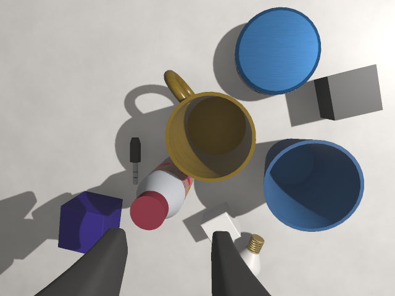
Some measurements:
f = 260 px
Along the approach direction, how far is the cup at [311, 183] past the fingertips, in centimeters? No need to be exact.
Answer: 16cm
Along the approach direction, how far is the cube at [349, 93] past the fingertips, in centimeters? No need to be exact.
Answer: 17cm
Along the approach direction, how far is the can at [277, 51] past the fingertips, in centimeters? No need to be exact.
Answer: 20cm
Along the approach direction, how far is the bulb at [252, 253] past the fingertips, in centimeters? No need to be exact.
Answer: 14cm
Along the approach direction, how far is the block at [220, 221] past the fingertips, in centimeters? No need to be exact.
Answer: 15cm
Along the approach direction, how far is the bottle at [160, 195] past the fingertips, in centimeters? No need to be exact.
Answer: 10cm
